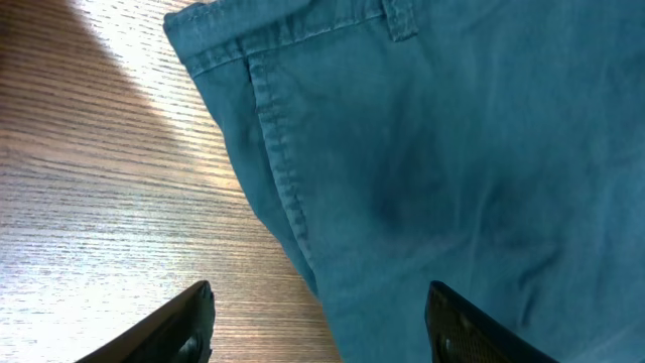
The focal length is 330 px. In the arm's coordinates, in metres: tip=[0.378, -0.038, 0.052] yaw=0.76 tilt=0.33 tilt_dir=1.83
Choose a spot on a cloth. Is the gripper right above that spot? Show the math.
Cloth: at (430, 121)
Where the gripper would land: (304, 248)
Gap right in the image ≈ 0.056 m
Gap up in the image ≈ 0.053 m
Image right, in the arm's axes = (cos(yaw), sin(yaw)) = (cos(0.76), sin(0.76)) = (0.725, 0.689)
Image up, in the arm's axes = (-sin(yaw), cos(yaw)) = (-0.689, 0.725)
Move = gap right × image right + gap up × image up = 0.056 × (0.725, 0.689) + 0.053 × (-0.689, 0.725) = (0.004, 0.077) m
Goal = tip + move = (0.378, -0.038) + (0.004, 0.077) = (0.382, 0.039) m
Length of the move = √(0.004² + 0.077²) = 0.077 m
Lined up (within 0.02 m)? 0.077 ≥ 0.02, so no
